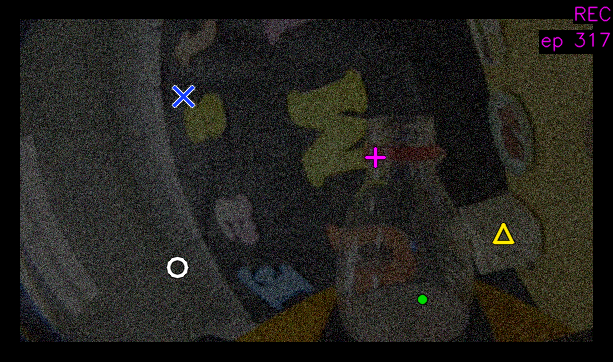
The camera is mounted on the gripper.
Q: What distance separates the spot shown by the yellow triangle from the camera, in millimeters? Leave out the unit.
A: 454
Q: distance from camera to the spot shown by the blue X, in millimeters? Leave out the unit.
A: 1217
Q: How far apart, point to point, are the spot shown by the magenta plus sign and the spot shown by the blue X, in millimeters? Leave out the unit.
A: 1372
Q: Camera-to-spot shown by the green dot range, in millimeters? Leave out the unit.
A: 83
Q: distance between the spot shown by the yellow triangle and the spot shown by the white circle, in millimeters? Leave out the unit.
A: 2072
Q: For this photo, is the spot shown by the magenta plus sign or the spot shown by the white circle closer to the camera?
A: spot shown by the magenta plus sign
